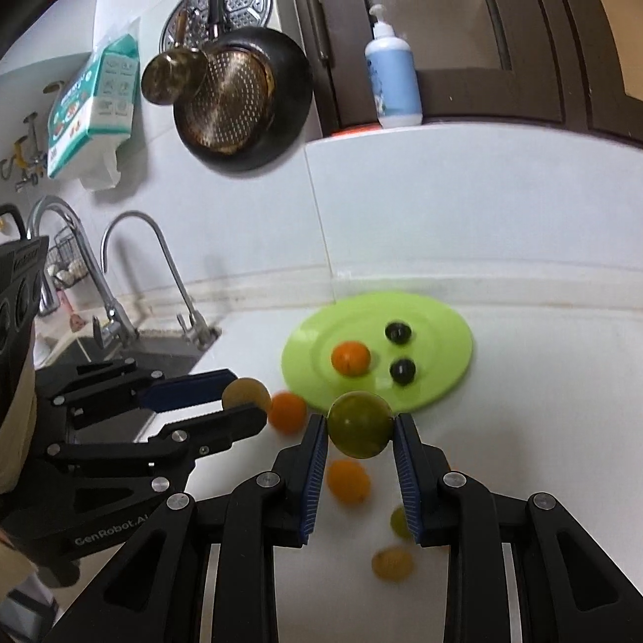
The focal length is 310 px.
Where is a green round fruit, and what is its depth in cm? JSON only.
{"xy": [359, 424], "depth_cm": 11.4}
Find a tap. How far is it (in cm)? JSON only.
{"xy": [171, 264], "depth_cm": 38.7}
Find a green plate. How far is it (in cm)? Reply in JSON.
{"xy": [435, 337], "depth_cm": 35.0}
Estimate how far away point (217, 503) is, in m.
0.07
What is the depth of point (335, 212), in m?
0.39
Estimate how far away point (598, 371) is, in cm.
26.7
